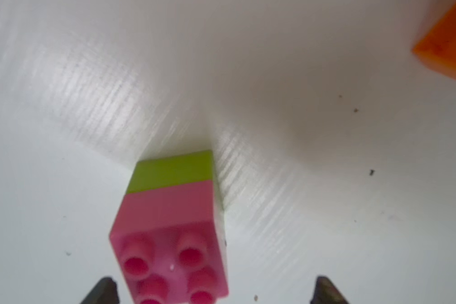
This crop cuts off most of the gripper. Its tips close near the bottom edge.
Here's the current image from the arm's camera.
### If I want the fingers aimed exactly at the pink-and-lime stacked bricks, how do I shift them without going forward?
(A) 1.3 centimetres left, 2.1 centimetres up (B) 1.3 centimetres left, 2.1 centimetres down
A

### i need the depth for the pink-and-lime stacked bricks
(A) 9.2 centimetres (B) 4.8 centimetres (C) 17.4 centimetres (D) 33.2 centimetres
A

